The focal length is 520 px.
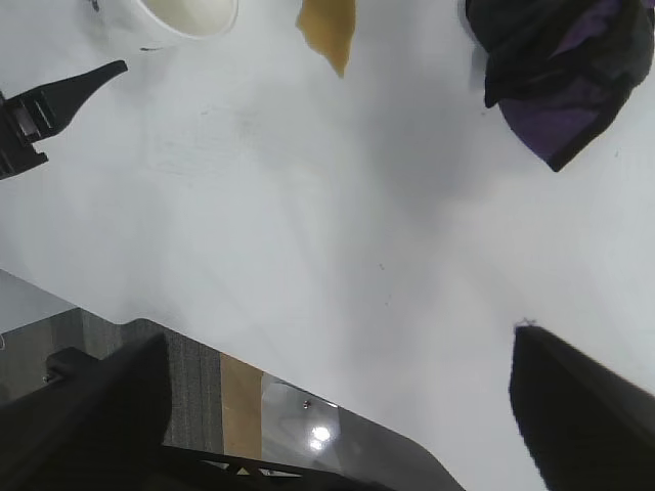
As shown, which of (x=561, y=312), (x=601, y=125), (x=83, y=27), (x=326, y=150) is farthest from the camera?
(x=83, y=27)

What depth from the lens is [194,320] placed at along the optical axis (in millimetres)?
474

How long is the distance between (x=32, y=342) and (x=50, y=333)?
0.488 feet

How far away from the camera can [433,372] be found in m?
0.356

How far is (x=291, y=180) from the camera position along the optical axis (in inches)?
15.47

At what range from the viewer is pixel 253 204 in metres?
0.416

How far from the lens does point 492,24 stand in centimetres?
25.9

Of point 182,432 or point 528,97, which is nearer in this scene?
point 528,97

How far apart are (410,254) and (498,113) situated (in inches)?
4.13

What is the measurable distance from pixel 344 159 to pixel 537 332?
266 millimetres

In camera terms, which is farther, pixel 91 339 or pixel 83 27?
pixel 91 339

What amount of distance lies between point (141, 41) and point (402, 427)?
34.3cm

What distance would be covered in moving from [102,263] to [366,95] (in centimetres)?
33.7

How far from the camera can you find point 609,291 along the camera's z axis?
11.45 inches

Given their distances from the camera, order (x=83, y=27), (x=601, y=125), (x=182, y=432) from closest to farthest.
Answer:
(x=601, y=125)
(x=83, y=27)
(x=182, y=432)

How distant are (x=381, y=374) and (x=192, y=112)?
25.8 cm

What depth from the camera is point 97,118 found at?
0.498m

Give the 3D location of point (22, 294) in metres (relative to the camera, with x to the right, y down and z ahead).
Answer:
(-0.465, 0.090, 0.798)

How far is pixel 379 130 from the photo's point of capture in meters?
0.348

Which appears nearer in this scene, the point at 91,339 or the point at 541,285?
the point at 541,285

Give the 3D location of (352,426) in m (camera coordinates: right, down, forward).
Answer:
(0.018, 0.162, 0.445)

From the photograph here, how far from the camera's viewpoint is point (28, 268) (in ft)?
2.005

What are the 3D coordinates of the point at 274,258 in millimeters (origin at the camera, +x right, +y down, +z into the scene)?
(-44, 19, 413)
